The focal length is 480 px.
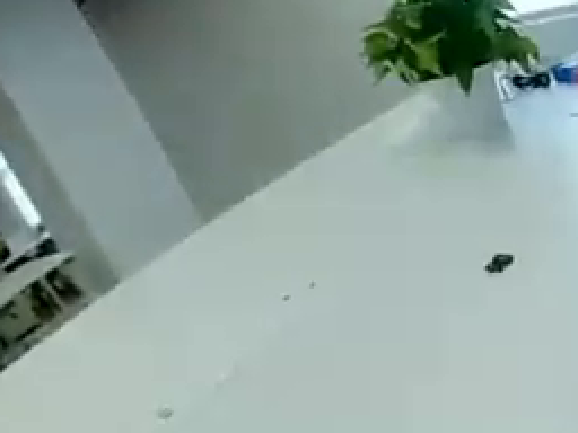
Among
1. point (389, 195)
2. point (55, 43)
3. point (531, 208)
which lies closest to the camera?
point (531, 208)

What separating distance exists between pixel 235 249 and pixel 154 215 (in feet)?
6.313

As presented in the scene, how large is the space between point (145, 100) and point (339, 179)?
2821 mm

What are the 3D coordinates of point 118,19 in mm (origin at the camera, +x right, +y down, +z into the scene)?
(-1140, -1550, 3243)

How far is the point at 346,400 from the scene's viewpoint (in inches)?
13.51

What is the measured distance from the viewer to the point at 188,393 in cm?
44.1

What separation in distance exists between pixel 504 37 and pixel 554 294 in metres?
0.663

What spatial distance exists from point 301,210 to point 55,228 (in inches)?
89.39

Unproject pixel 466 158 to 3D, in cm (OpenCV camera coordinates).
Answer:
(31.3, -11.4, 80.1)

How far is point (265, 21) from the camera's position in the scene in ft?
8.504

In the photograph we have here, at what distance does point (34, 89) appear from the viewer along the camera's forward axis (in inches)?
89.60

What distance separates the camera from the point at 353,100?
2537 millimetres

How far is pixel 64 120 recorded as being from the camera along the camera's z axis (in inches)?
93.15

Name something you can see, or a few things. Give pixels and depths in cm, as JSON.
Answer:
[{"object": "white pot", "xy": [454, 116], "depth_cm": 96.0}]

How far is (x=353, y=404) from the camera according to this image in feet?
1.097

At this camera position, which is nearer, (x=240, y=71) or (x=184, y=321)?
(x=184, y=321)

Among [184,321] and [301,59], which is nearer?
[184,321]

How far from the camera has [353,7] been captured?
2.265 m
